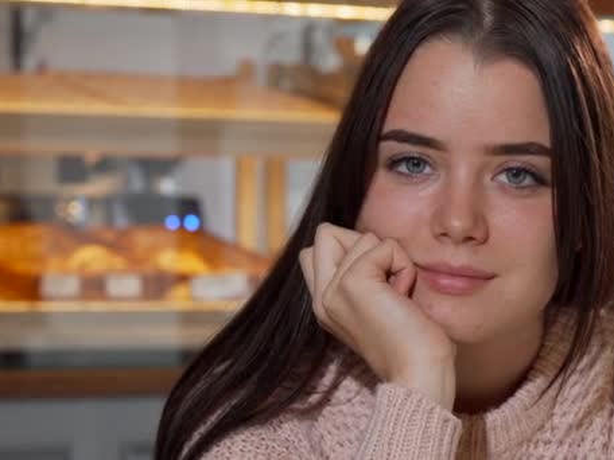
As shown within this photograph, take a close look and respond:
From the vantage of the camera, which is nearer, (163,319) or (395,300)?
(395,300)

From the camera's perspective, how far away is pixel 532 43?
131cm

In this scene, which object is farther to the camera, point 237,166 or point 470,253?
point 237,166

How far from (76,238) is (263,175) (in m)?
0.39

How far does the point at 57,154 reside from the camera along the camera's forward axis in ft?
8.26

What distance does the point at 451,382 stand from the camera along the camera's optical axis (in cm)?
133

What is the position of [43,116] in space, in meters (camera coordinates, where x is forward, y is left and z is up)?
(2.46, 0.49, 0.21)

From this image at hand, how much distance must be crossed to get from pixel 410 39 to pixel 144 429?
1.44 meters

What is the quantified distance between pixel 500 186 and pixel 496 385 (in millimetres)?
274

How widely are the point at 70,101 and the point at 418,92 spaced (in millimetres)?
1305

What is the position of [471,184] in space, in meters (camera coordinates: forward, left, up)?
(1.30, -0.16, 0.04)

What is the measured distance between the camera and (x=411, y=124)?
1.32 m

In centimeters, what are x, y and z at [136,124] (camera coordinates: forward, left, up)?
(252, 32, 20)

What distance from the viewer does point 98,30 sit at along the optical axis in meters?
2.52

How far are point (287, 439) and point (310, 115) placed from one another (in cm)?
125

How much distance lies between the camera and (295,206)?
8.76ft

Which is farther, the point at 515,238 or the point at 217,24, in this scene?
the point at 217,24

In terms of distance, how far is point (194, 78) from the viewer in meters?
2.60

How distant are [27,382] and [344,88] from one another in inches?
32.9

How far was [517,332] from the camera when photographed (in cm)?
145

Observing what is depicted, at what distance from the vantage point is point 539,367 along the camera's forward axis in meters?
1.48
